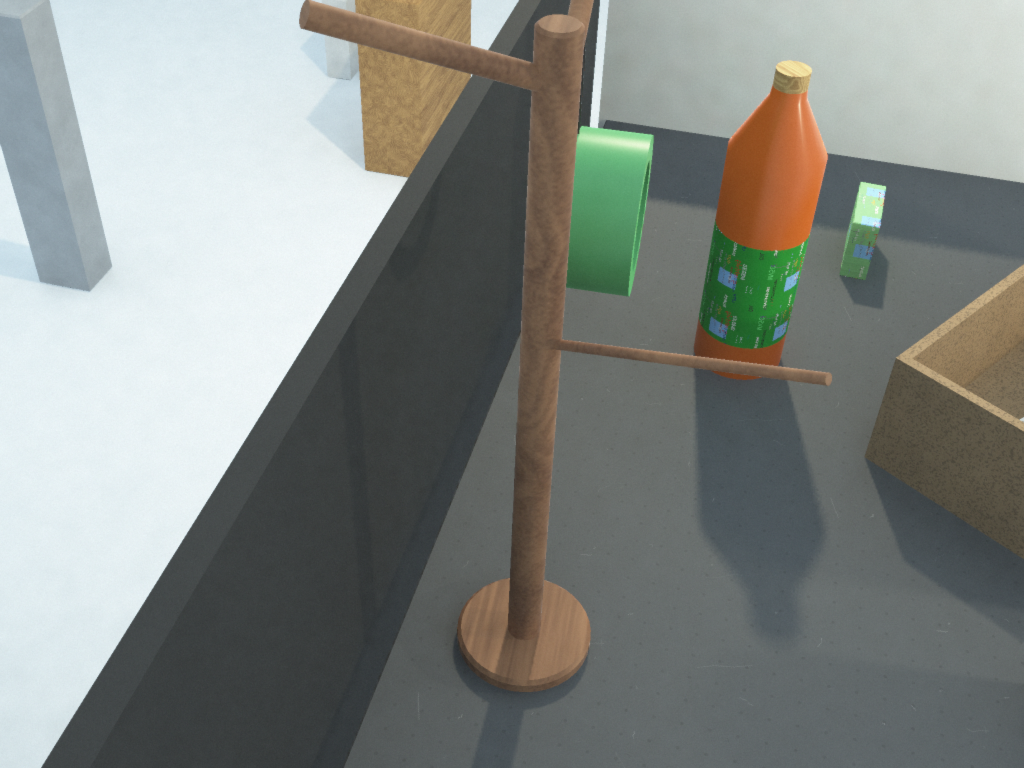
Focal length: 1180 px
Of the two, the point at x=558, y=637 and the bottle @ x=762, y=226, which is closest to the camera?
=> The point at x=558, y=637, I think.
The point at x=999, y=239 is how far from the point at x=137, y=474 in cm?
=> Approximately 163.9 centimeters.
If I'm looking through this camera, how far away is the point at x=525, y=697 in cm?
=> Roughly 88.7 centimeters.
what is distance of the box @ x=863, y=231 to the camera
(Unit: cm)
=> 126.6 centimeters or so.
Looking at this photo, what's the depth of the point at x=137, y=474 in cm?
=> Looks like 230.9 centimeters.
